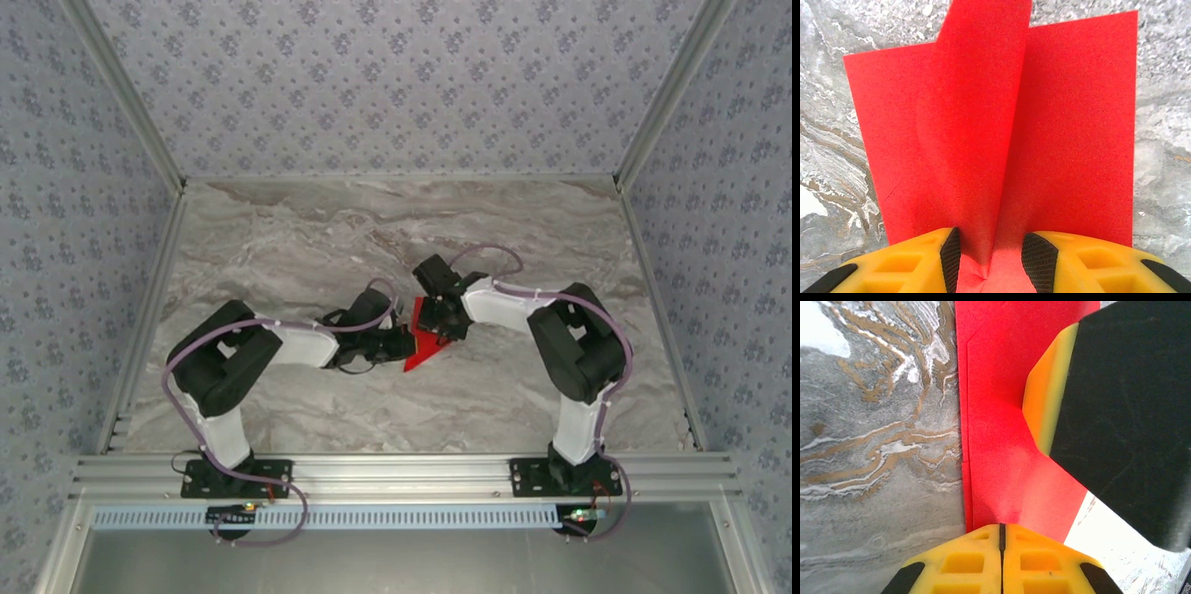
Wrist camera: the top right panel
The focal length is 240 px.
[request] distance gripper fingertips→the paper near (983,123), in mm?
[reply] 49 mm
